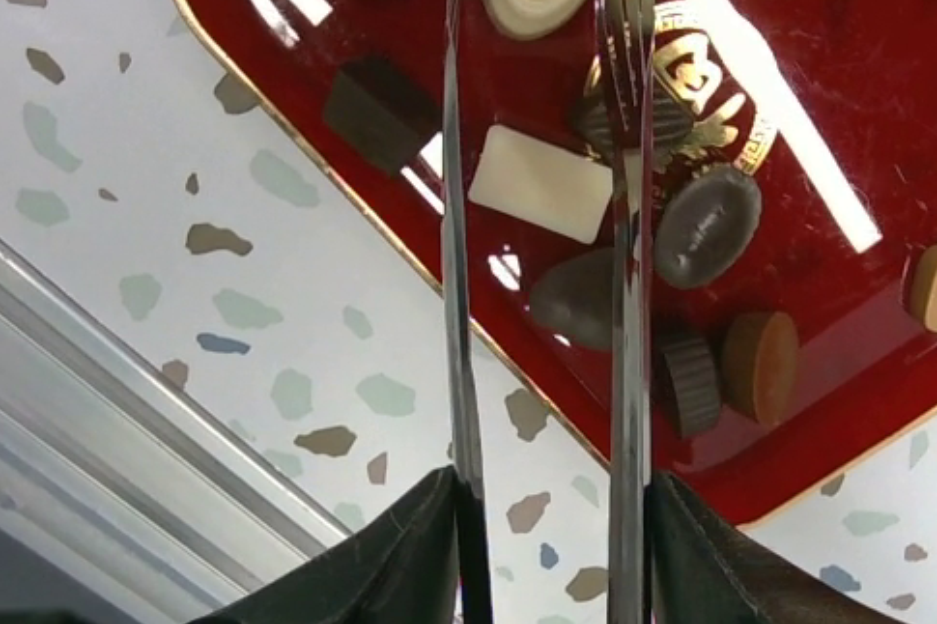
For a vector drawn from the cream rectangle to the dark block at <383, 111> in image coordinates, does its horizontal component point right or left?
Left
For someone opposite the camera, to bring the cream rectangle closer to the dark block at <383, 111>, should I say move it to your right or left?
Right
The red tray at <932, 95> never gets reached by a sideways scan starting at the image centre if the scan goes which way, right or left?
Left
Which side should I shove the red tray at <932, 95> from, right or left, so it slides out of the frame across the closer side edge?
Left
